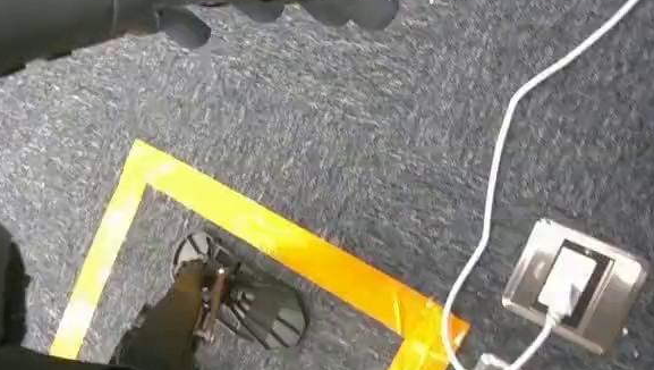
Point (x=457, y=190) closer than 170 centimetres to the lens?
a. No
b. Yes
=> b.
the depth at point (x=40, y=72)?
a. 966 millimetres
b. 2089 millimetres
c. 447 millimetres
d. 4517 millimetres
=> a.
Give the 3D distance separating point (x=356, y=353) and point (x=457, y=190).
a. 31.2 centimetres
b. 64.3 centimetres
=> a.
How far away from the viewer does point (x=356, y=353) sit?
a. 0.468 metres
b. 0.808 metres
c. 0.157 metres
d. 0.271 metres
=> b.
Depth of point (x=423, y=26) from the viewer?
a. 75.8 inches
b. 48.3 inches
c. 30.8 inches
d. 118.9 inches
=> c.
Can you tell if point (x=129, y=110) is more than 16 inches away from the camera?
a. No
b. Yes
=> b.
